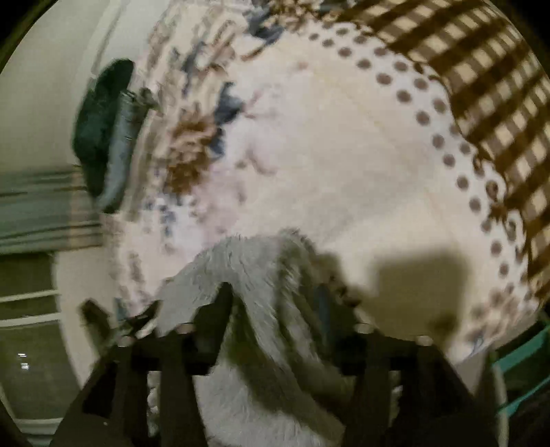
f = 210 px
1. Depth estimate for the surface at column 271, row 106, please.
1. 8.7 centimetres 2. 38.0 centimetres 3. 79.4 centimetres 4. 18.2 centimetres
4
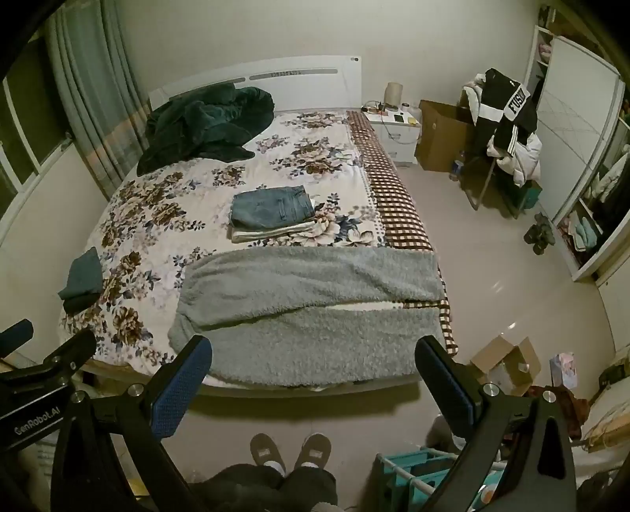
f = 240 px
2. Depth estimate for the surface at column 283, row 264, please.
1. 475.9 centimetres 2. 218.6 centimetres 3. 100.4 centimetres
3
